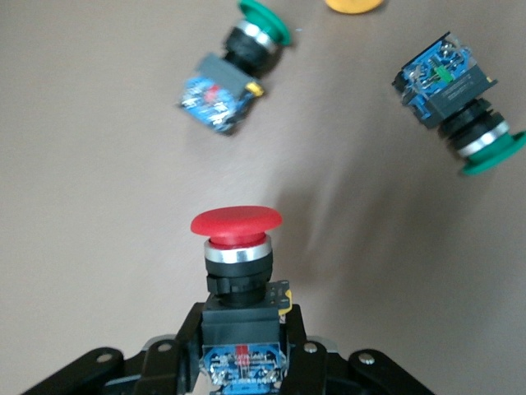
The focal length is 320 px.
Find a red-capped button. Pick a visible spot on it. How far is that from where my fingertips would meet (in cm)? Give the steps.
Where the fingertips would meet: at (245, 321), depth ~ 16.4 cm
Red-capped button: at (238, 226), depth ~ 12.3 cm
Ahead = object depth - fingertip depth = 12.3 - 16.4 = -4.1 cm
Right of the fingertips ~ 0.0 cm
Down from the fingertips ~ -5.2 cm
Distance = sqrt(ahead**2 + right**2 + down**2) = sqrt((-4.1)**2 + 0.0**2 + (-5.2)**2) = 6.6 cm
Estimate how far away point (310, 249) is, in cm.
22.1
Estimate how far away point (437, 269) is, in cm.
21.3
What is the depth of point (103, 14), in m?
0.23
